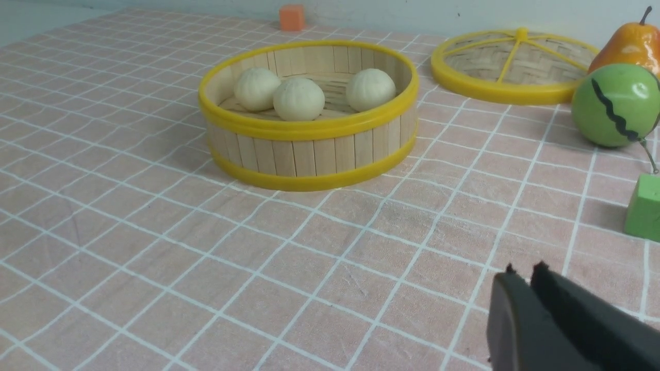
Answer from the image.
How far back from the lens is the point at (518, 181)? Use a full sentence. From the look of it, the point at (518, 181) is 42.6 cm from the camera.
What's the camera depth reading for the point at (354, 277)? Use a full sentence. Relative to the camera, the point at (354, 277) sits at a depth of 34.0 cm.
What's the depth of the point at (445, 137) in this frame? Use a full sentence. The scene depth at the point at (445, 137) is 49.9 cm.
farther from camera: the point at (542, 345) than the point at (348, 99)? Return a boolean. False
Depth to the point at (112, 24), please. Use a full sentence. The z-distance from the camera to the point at (112, 24) is 98.7 cm.
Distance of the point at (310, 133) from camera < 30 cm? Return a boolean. False
